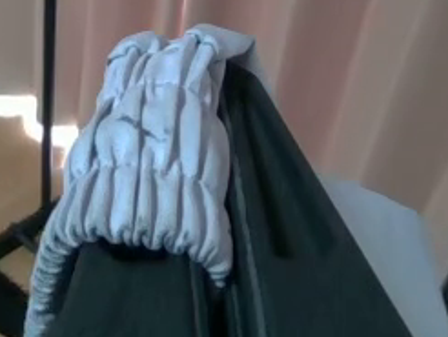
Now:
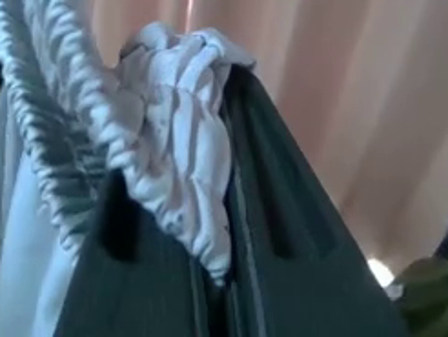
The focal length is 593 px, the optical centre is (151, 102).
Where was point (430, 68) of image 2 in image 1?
[407, 140]
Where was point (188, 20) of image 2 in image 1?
hidden
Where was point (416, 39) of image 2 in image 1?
[391, 112]
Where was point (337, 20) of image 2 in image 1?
[316, 94]
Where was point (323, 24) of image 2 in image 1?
[302, 97]
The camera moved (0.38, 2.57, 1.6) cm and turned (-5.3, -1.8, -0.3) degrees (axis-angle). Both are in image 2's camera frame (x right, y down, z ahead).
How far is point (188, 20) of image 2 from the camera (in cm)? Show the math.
In image 1: hidden, so can't triangulate
Depth by eye ≈ 109.1 cm
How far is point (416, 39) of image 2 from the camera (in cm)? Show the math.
In image 1: (391, 112)
Lens distortion: small
Corrected for the turn = (391, 112) rotated by (5.3, 1.8, 0.3) degrees = (414, 58)
Parallax in y = 58 - 39 = 19 px
Pixels from centre = 58 - 102 = -44 px
Depth = (focal length * move down - pixels from centre * move ahead) / parallax = (593 * 2.57 - (-44) * 1.6) / 19 = (1524.01 - (-70.4)) / 19 = 1594.41 / 19 = 83.9 cm
